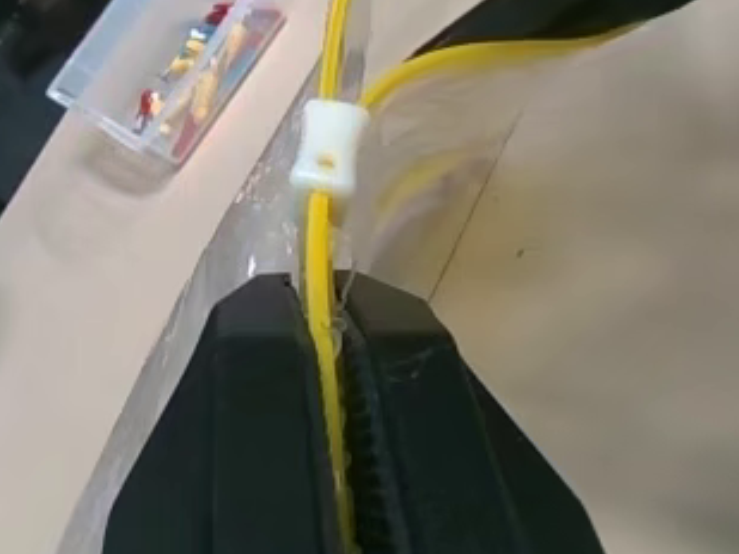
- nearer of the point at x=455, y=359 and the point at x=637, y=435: The point at x=455, y=359.
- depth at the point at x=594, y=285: 221 mm.
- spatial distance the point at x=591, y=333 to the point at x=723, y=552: 56 mm.
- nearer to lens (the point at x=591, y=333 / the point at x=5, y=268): The point at x=591, y=333.
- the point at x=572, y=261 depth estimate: 229 mm.
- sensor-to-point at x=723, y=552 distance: 173 mm.
